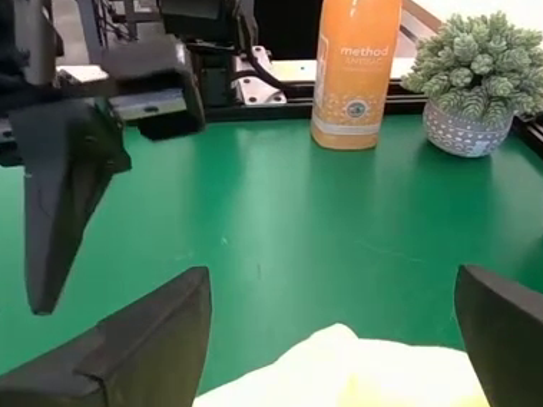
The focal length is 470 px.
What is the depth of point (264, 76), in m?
0.58
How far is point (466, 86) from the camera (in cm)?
45.8
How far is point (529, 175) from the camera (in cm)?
49.6
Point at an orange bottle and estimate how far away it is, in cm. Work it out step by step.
Pixel: (361, 9)
Edges: (318, 50), (393, 57)
Span in pixels = √((393 − 318)² + (57 − 50)²) = 75 px
True span ≈ 7.4 cm
Depth = focal length × true span ÷ span in pixels = 470 × 7.4 ÷ 75 = 46.4 cm
